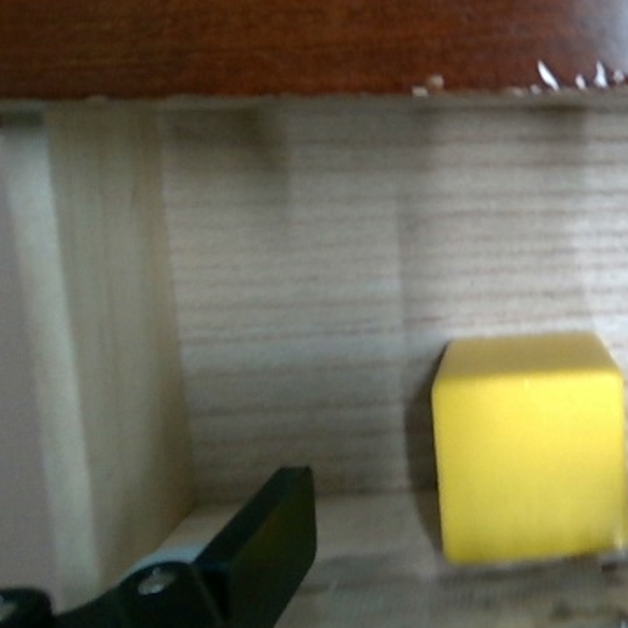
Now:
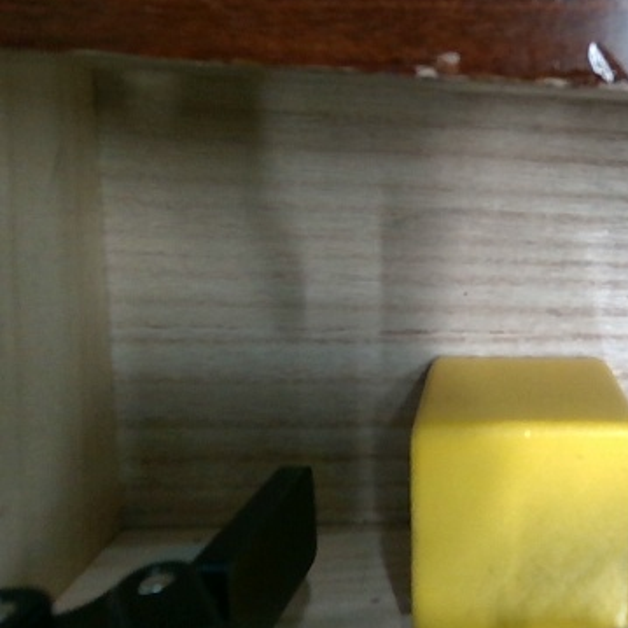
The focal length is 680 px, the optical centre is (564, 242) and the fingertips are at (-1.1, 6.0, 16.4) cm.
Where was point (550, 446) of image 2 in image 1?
[546, 394]
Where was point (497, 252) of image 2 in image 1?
[496, 246]
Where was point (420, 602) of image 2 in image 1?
[448, 533]
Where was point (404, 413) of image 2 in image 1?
[427, 389]
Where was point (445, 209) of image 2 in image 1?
[449, 212]
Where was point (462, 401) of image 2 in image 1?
[470, 364]
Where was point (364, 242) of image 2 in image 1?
[384, 245]
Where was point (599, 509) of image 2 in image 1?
[591, 447]
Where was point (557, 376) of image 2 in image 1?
[553, 346]
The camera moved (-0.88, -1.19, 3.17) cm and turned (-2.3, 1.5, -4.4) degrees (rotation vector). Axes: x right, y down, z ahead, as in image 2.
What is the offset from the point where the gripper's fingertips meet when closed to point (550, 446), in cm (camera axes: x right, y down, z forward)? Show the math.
Match in image 1: (546, 394)
Lens distortion: small
Without the rotation = (546, 394) rotated by (2.3, -1.5, 4.4) degrees = (518, 363)
Disparity in y = 363 - 446 = -83 px
Pixels from centre = 363 - 242 = 121 px
Depth = (focal length * move down - pixels from centre * move ahead) / disparity = (680 * (-1.19) - 121 * 3.17) / (-83) = (-809.2 - 383.57) / (-83) = -1192.77 / (-83) = 14.4 cm
Right of the camera = (x - centre x) * depth / focal length = (550 - 564) * 14.4 / 680 = -0.3 cm
Down from the camera = (y - centre y) * depth / focal length = (446 - 242) * 14.4 / 680 = 4.3 cm
From the fingertips = (right, down, depth) - fingertips = (-0.3, 4.3, 14.4) - (-1.1, 6.0, 16.4) = (0.8, -1.7, -2.0) cm
If I closed now, would that point be between the fingertips? no
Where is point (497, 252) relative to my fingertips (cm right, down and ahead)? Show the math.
Match in image 1: (496, 246)
Lens distortion: small
Without the rotation = (496, 246) rotated by (2.3, -1.5, 4.4) degrees = (479, 213)
Disparity in y = 213 - 252 = -39 px
Pixels from centre = 213 - 242 = -29 px
Depth = (focal length * move down - pixels from centre * move ahead) / disparity = (680 * (-1.19) - (-29) * 3.17) / (-39) = (-809.2 - (-91.93)) / (-39) = -717.27 / (-39) = 18.4 cm
Right of the camera = (x - centre x) * depth / focal length = (497 - 564) * 18.4 / 680 = -1.8 cm
Down from the camera = (y - centre y) * depth / focal length = (252 - 242) * 18.4 / 680 = 0.3 cm
From the fingertips = (right, down, depth) - fingertips = (-1.8, 0.3, 18.4) - (-1.1, 6.0, 16.4) = (-0.7, -5.7, 2.0) cm
If I closed now, would that point be between the fingertips? no
